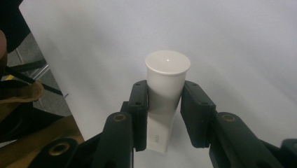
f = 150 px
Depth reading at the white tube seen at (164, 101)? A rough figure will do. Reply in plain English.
The white tube seen at (164, 101) lies at roughly 93 mm from the camera.

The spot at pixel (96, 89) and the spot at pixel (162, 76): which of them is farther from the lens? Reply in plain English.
Between the spot at pixel (96, 89) and the spot at pixel (162, 76), the object deeper in the scene is the spot at pixel (96, 89).

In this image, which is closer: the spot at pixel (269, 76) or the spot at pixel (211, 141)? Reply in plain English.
In this photo, of the spot at pixel (269, 76) and the spot at pixel (211, 141), the one closer to the camera is the spot at pixel (211, 141).

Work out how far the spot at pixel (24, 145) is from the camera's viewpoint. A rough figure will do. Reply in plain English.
In this image, the depth of the spot at pixel (24, 145) is roughly 273 mm.

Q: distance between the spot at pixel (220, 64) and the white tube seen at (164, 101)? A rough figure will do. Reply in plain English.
The real-world distance between the spot at pixel (220, 64) and the white tube seen at (164, 101) is approximately 91 mm.

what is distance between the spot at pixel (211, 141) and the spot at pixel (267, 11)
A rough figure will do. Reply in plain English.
The 3D distance between the spot at pixel (211, 141) and the spot at pixel (267, 11) comes to 150 mm.

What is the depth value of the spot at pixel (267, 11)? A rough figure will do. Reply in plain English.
Seen from the camera, the spot at pixel (267, 11) lies at a depth of 147 mm.

